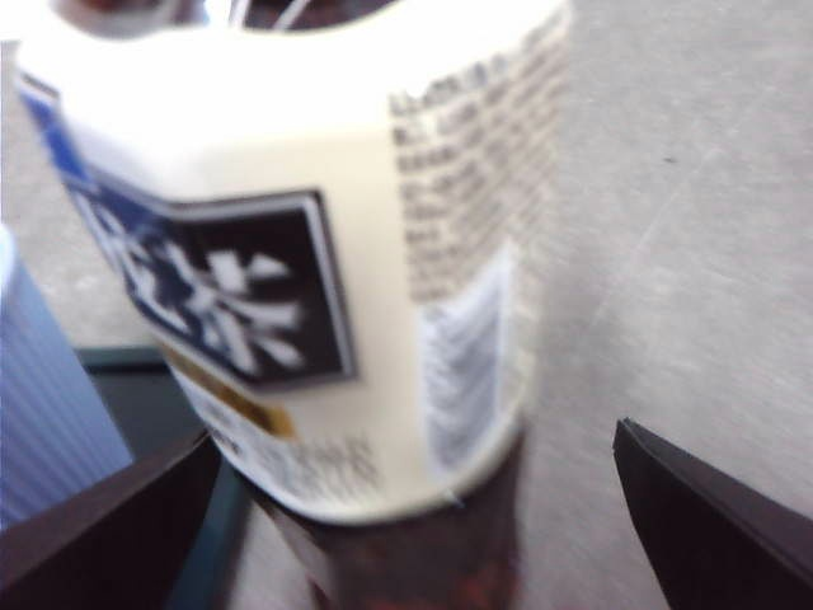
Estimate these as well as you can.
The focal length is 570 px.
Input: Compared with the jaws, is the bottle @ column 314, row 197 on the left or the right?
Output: left
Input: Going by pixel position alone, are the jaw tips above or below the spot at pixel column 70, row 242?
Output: below
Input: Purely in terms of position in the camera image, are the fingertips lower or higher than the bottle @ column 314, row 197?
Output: lower
